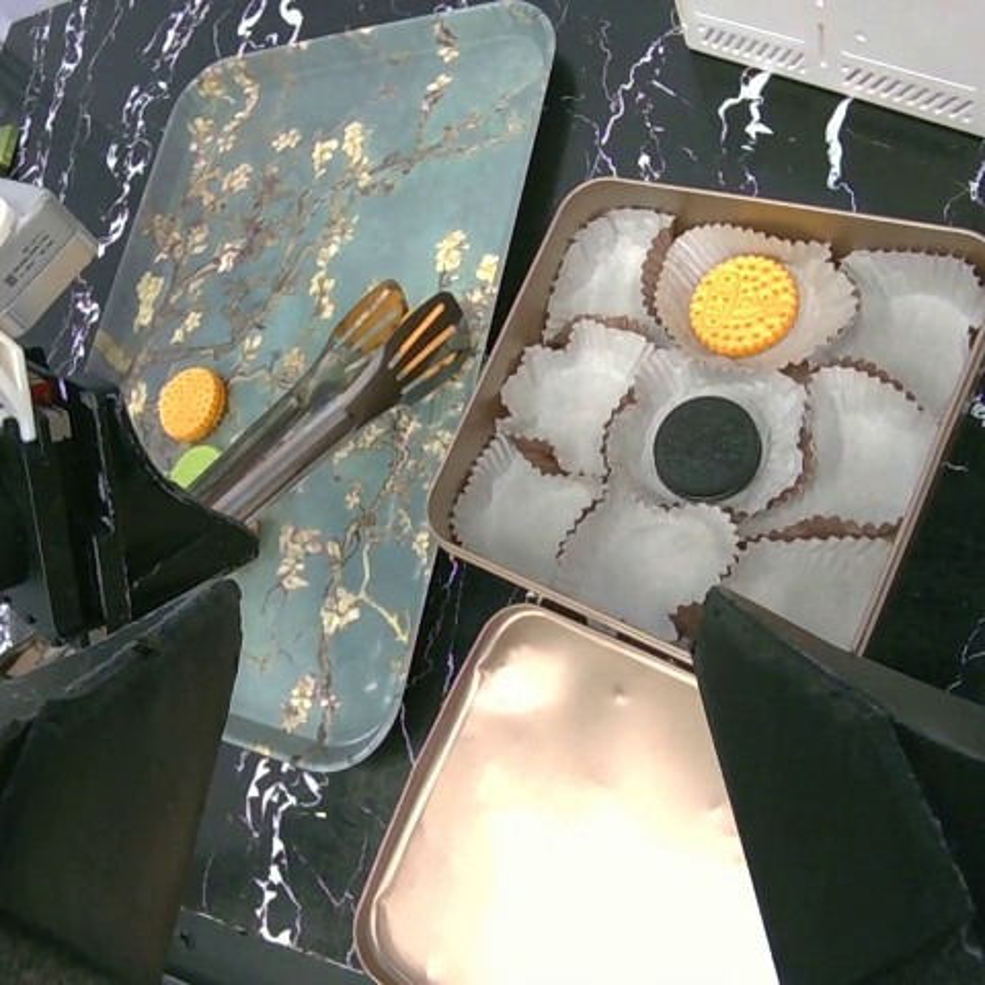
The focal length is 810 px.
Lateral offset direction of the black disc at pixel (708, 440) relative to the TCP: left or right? right
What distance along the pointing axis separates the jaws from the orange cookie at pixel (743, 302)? 21.8 cm
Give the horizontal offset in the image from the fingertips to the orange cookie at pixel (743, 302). right by 12.6 cm
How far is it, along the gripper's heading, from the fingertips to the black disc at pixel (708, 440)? 16.5 cm
